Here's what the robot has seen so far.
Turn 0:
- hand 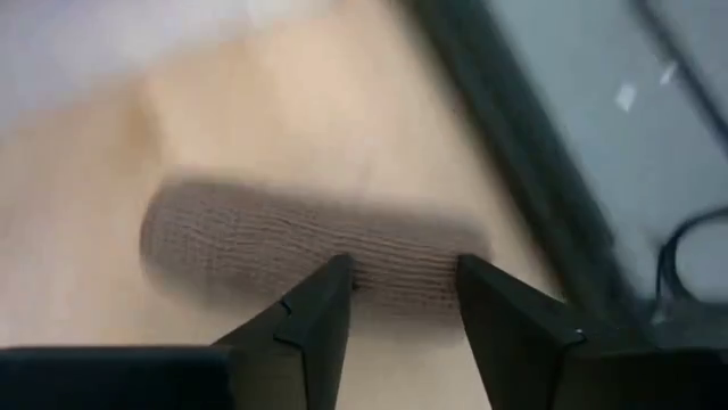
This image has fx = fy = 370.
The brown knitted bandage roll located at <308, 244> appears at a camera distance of 0.112 meters.
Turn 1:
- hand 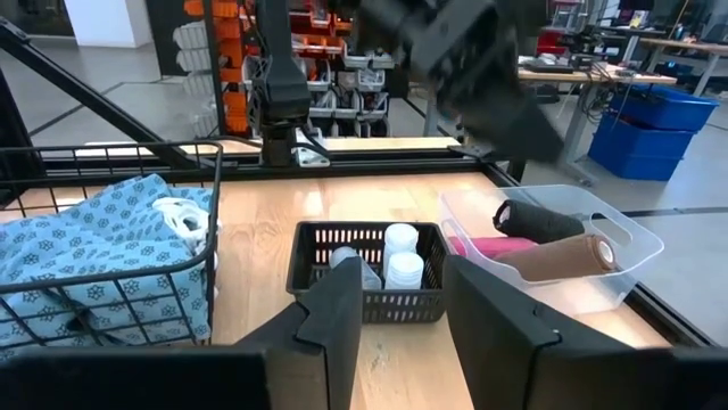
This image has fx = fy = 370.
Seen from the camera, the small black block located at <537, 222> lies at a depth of 0.421 meters.
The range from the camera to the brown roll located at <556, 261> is 0.344 meters.
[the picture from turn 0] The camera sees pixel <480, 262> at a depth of 0.099 meters.
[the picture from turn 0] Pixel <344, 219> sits 0.112 meters from the camera.
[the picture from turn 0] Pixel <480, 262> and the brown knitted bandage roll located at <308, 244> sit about 0.050 meters from each other.
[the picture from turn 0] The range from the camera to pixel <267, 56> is 0.126 meters.
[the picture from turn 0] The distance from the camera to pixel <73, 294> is 0.114 meters.
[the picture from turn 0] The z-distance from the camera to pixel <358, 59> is 0.128 meters.
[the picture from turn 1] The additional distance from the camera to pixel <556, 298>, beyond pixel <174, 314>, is 0.092 meters.
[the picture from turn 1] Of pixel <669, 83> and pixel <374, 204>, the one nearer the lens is pixel <374, 204>.
